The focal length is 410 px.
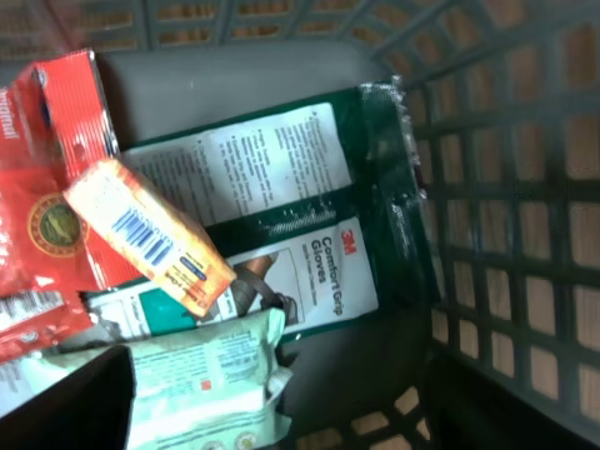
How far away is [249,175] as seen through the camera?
22.7 cm

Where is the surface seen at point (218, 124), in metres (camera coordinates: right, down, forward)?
(-0.045, -0.055, 0.222)

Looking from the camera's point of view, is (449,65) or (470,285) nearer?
(449,65)

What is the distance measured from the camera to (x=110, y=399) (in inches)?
3.32

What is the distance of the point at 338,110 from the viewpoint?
0.242m

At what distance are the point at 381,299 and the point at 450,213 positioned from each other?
0.067 m

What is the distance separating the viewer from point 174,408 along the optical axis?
0.207 meters

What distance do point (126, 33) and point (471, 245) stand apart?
0.203 metres

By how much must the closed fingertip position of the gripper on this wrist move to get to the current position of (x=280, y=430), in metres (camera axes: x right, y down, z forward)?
(-0.005, 0.088, 0.144)

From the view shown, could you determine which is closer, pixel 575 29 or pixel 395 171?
pixel 575 29

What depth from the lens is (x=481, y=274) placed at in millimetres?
223

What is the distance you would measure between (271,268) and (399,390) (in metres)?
0.119

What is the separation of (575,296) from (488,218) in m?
0.052

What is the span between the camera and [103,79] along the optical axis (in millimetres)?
199

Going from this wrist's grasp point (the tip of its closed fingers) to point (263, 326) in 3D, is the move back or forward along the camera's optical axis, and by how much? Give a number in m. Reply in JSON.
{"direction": "forward", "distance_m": 0.130}

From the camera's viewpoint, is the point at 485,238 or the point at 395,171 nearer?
the point at 485,238

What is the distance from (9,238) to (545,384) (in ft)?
0.839

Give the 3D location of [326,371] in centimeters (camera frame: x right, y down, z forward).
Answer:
(1.6, 9.2, 25.5)

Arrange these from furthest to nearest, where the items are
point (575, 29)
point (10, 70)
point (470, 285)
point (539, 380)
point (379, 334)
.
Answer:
point (379, 334), point (470, 285), point (539, 380), point (10, 70), point (575, 29)

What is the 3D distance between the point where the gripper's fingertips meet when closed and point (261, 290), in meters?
0.137

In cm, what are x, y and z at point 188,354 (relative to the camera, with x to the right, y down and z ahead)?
(-5.9, 6.8, 20.9)

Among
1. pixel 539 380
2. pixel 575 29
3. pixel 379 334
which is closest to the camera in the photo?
pixel 575 29

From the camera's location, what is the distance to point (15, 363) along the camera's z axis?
0.197m

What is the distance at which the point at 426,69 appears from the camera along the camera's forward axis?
220 millimetres

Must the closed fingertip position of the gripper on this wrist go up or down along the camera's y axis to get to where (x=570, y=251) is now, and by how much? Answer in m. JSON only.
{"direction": "up", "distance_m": 0.023}

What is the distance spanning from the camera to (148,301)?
21.3cm

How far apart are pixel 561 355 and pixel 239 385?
156 mm
